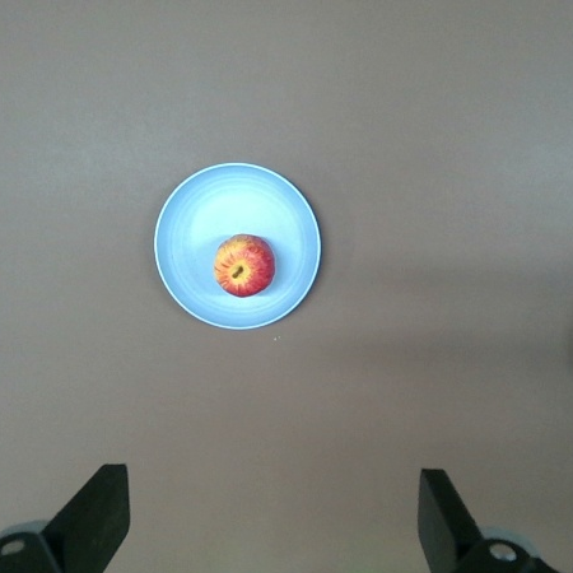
### Regardless of distance from the camera, which is larger, the blue plate near (227, 200) or the apple near (243, 261)?
blue plate

### In camera-relative terms, what left/right, up/down and forward/back movement carries the apple near (243, 261) to the position of the blue plate near (227, 200)? Report lengths in cm.
left: 2.5, up: 7.8, forward: 4.2

